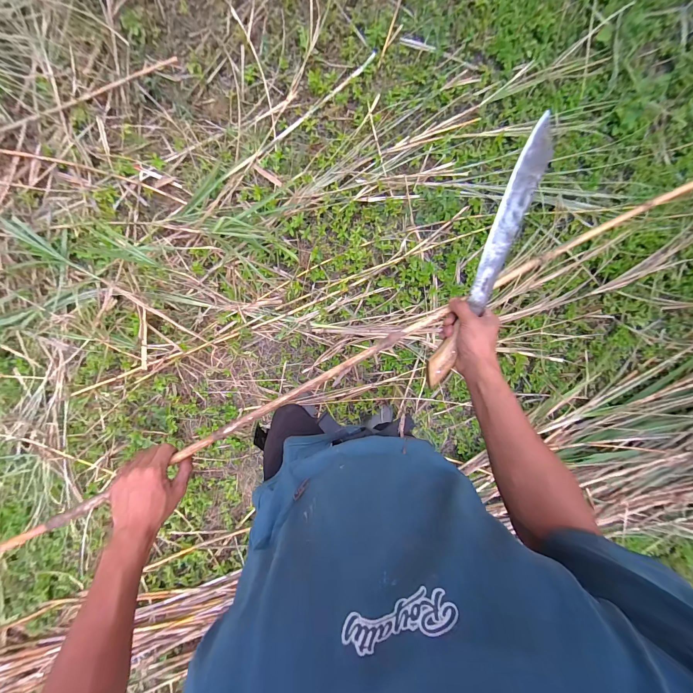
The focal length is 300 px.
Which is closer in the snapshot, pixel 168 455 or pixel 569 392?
pixel 168 455

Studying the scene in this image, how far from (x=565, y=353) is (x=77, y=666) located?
172.9cm

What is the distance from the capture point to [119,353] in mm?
1377

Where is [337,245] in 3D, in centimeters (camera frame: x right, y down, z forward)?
(-4.0, -44.2, 133.4)

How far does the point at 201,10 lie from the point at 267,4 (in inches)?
12.10

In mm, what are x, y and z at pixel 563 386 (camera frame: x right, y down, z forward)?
(972, 177, 1361)

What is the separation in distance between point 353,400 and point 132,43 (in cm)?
188.5

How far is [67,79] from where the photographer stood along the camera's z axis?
1.355 meters

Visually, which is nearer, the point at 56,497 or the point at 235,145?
the point at 235,145

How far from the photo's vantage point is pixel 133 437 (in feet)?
4.599

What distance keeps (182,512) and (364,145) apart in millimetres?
1877

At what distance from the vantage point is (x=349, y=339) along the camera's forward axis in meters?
1.351

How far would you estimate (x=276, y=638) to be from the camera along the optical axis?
181mm

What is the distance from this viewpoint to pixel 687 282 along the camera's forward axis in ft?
5.225

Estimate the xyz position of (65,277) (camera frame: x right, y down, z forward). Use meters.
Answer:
(-1.284, -0.313, 1.385)

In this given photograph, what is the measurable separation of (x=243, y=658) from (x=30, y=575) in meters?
2.247

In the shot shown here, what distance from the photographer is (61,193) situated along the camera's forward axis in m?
1.398

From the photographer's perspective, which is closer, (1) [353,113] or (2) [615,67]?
(1) [353,113]

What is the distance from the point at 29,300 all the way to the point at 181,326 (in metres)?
0.732

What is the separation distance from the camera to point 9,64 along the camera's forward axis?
4.419ft

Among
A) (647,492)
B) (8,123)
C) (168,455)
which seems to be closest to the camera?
(168,455)

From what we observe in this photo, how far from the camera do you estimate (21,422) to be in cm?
144.7

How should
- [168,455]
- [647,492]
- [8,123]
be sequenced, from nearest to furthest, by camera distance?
[168,455]
[647,492]
[8,123]
